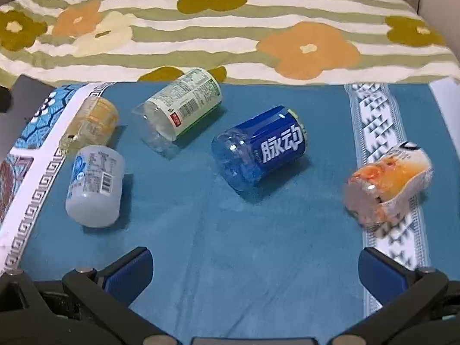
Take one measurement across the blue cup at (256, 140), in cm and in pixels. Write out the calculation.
Physical span ~ 5.7 cm
Edge pixels: (247, 121), (272, 170)
Span in the image = sqrt((272 - 247)**2 + (170 - 121)**2) = 55 px
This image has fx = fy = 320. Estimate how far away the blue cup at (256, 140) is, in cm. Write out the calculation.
Depth = focal length * physical span / span in the image = 320 * 5.7 / 55 = 33.2 cm
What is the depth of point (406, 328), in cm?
6.2
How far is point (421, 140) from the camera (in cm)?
38.4
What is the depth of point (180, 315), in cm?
27.4
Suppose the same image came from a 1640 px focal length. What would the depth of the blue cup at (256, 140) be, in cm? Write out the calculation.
Depth = focal length * physical span / span in the image = 1640 * 5.7 / 55 = 170.0 cm
